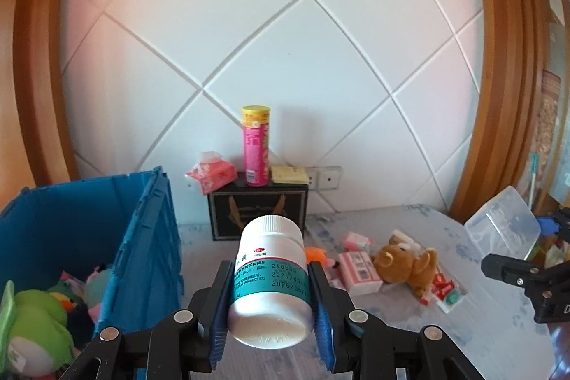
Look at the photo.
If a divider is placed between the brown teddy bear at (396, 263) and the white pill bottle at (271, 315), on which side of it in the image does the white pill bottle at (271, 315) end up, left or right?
left
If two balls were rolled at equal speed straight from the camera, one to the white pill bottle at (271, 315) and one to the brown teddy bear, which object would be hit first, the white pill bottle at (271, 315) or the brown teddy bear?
the white pill bottle
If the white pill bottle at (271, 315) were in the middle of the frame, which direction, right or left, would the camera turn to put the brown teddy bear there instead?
right
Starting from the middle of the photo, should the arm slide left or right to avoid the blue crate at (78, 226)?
right
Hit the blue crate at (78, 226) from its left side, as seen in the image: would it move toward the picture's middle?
yes
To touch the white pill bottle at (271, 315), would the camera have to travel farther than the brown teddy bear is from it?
no
